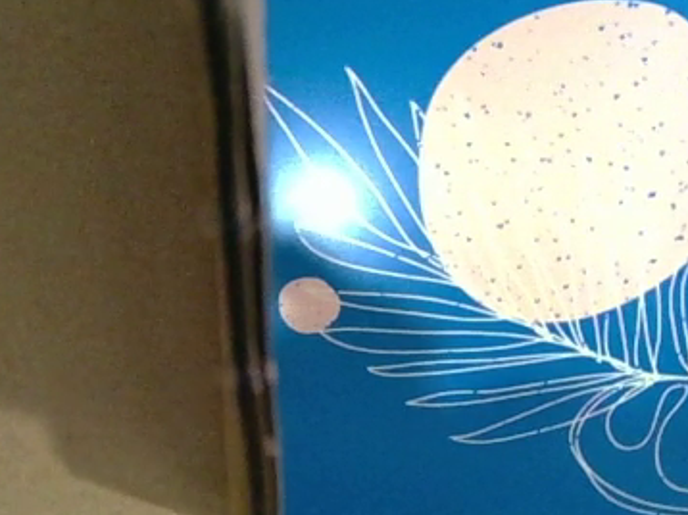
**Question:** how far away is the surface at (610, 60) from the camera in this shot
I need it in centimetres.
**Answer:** Depth: 39.2 centimetres.

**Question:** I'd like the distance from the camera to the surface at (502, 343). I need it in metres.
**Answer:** Its depth is about 0.452 metres.

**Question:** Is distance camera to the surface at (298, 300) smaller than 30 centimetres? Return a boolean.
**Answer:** False

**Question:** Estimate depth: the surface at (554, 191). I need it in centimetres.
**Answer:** Roughly 41.8 centimetres from the viewpoint.

